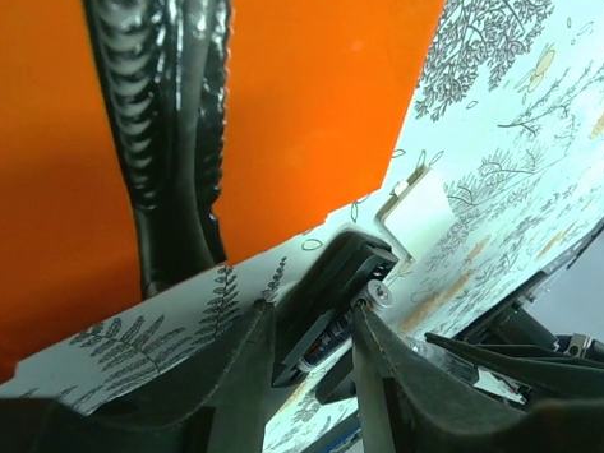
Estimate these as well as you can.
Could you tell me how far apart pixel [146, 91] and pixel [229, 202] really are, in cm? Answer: 2.0 centimetres.
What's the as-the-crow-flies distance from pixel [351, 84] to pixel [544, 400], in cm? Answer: 21.1 centimetres.
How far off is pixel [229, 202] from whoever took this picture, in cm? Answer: 6.7 centimetres.
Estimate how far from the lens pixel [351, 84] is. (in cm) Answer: 6.9 centimetres.
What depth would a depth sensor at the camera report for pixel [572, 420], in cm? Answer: 3.2 centimetres.
